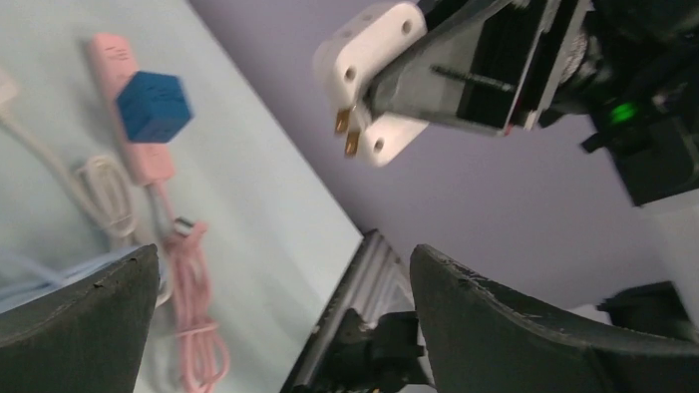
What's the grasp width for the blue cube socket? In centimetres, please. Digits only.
7.8
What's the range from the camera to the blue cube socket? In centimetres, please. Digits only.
46.6
